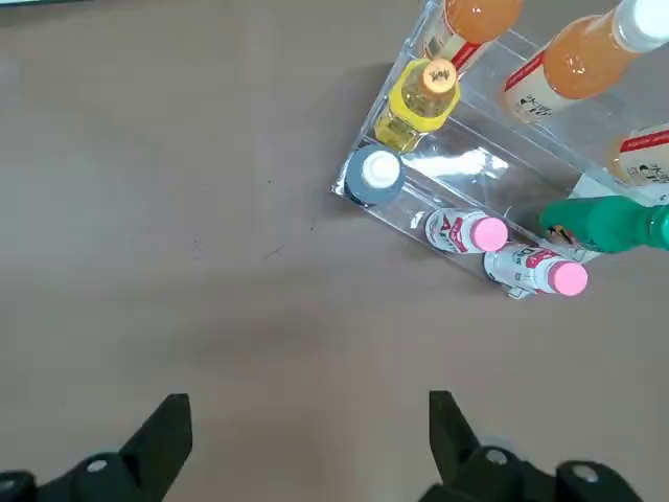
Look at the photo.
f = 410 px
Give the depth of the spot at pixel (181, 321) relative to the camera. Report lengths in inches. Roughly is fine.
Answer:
26 in.
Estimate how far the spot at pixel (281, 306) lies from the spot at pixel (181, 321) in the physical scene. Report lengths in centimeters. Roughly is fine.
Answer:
17 cm.
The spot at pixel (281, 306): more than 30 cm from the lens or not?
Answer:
Yes.
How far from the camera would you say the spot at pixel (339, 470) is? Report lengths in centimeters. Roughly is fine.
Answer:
69 cm.
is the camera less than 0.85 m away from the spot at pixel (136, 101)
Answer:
Yes.
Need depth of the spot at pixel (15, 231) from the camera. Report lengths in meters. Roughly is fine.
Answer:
0.65 m.
